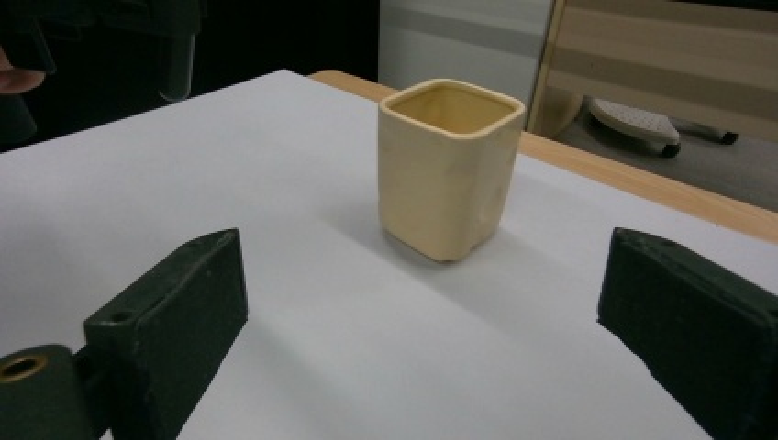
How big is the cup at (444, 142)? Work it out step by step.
True size ≈ 13.4 cm
Endpoints: (420, 254), (458, 82)
Size in the image = sqrt((458 - 420)^2 + (254 - 82)^2) = 176 px
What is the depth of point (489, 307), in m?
0.27
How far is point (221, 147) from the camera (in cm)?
44.6
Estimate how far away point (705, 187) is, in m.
1.49
